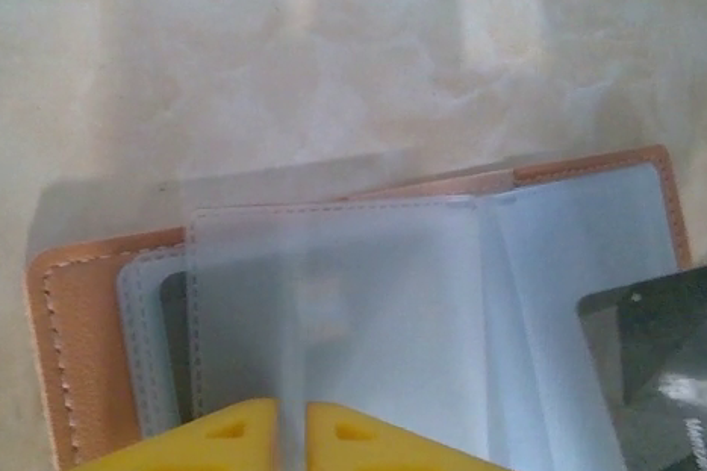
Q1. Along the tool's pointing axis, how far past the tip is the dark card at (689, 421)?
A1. roughly 0.6 inches

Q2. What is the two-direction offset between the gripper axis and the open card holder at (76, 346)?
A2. 1.3 inches to the left; 0.5 inches up

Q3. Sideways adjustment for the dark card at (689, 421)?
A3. 3.0 inches to the right

